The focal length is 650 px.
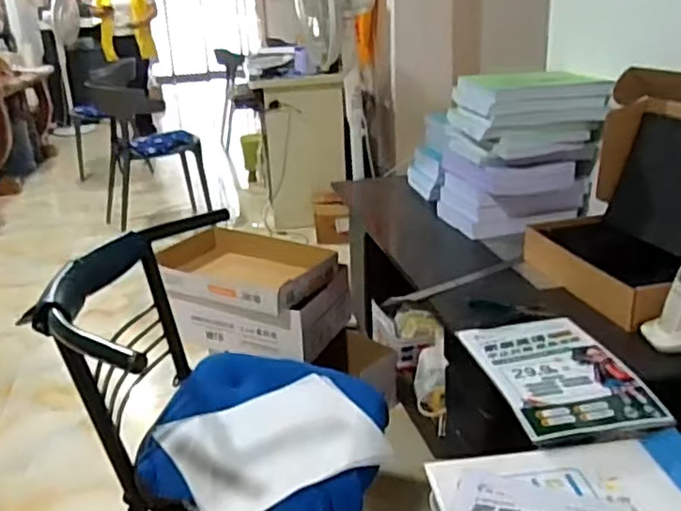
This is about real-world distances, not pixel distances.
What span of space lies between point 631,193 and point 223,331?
1080 millimetres

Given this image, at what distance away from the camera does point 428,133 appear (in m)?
2.102

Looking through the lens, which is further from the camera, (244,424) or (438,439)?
(438,439)

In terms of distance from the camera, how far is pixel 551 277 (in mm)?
1394

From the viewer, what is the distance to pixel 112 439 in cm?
89.4

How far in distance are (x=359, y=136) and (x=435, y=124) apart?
0.336 m

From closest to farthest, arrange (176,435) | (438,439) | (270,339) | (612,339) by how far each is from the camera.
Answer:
(176,435)
(612,339)
(438,439)
(270,339)

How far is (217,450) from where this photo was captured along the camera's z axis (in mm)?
945

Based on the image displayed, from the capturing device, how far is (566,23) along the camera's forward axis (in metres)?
1.779

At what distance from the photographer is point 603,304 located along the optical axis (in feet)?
4.150

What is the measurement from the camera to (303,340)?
1.715m

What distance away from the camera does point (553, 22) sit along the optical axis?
1.813m

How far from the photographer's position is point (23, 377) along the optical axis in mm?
2186

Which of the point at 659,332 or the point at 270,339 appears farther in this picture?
the point at 270,339

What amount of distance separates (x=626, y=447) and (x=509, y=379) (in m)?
0.186

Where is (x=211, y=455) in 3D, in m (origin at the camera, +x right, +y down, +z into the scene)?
(-0.187, 0.290, 0.935)

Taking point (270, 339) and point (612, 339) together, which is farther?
point (270, 339)

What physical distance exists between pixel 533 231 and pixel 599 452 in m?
0.599

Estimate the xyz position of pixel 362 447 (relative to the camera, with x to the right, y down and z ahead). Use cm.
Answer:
(3.3, 30.0, 101.8)

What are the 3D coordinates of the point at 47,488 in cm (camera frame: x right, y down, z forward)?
(-72.8, 58.0, 157.6)

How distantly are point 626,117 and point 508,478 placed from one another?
92.5cm

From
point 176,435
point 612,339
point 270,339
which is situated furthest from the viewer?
point 270,339

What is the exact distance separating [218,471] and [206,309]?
3.110 ft
